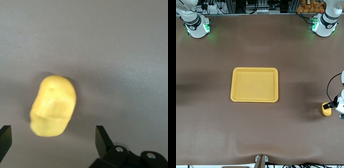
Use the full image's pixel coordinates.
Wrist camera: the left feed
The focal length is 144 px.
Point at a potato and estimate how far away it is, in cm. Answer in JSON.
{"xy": [53, 105], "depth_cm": 17.6}
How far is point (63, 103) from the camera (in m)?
0.18
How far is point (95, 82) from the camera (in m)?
0.22
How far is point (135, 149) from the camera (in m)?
0.23
